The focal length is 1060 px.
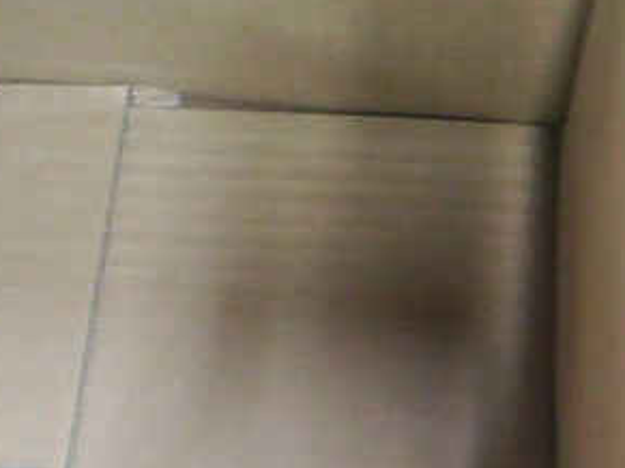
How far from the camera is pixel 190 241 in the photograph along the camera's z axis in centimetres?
31.8

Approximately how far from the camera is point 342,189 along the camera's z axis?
0.32 m

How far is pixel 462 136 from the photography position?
322 millimetres

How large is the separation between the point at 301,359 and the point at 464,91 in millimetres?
91

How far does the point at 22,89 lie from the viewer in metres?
0.34

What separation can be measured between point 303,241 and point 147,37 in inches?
2.86

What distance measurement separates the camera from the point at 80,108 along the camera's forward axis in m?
0.34

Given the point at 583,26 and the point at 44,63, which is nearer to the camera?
the point at 583,26

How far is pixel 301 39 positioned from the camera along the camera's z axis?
0.29 m

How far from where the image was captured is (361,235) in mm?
314

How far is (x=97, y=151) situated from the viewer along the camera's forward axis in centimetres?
33.1

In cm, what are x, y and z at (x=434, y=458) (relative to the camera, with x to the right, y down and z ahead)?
(3.4, 6.2, 29.0)

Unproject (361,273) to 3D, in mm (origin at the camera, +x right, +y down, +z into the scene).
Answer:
(14, 12, 310)

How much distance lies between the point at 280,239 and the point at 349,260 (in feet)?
0.07

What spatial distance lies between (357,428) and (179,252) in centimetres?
7.4

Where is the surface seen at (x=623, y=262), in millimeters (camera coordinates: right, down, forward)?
(52, 5, 172)

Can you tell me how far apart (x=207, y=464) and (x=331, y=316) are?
54mm

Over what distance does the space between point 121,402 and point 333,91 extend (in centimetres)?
10.9

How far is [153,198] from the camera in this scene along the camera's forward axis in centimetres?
32.4
